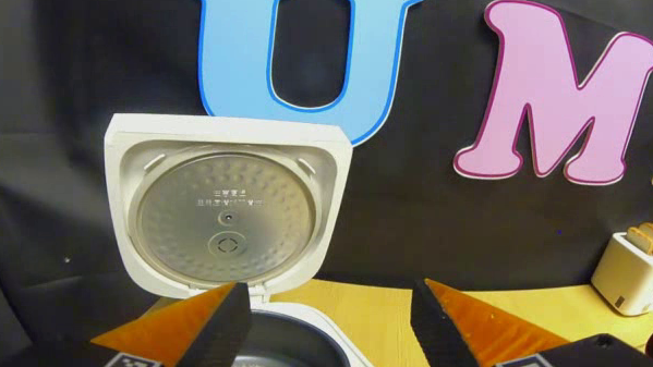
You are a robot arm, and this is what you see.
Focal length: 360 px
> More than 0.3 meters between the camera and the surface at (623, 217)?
yes
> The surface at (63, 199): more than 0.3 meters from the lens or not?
yes
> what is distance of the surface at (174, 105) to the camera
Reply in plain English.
Depth: 0.49 meters.
